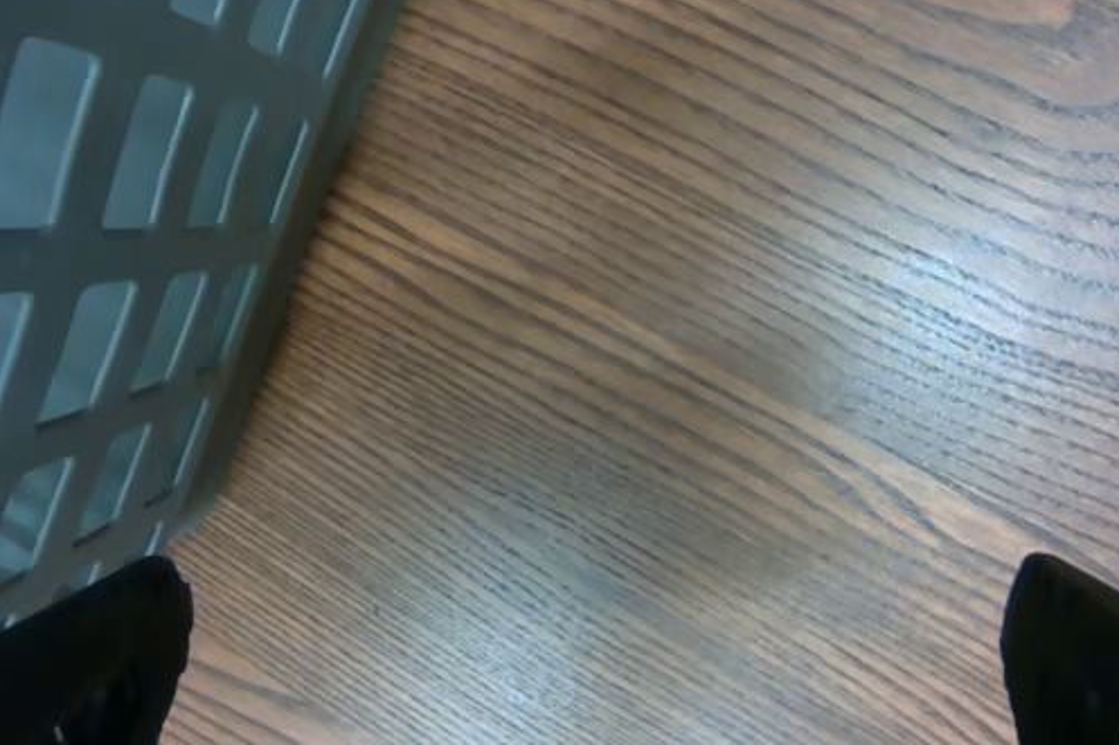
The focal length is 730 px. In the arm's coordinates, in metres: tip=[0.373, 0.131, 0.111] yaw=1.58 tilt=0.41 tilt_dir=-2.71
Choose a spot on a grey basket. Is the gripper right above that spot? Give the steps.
Grey basket: pixel (111, 79)
Going straight down, the gripper lands at: (647, 424)
Offset right in the image ≈ -0.083 m
Offset up in the image ≈ 0.075 m
Image right, in the arm's axes = (cos(yaw), sin(yaw)) = (cos(1.58), sin(1.58)) = (-0.009, 1.000)
Image up, in the arm's axes = (-sin(yaw), cos(yaw)) = (-1.000, -0.009)
Move = offset right * image right + offset up * image up = -0.083 * (-0.009, 1.000) + 0.075 * (-1.000, -0.009) = (-0.074, -0.084) m
Target = tip + move = (0.373, 0.131) + (-0.074, -0.084) = (0.299, 0.047) m
Distance to move = sqrt((-0.074)^2 + (-0.084)^2) = 0.112 m
Lined up (within 0.02 m)? 0.112 >= 0.02, so no
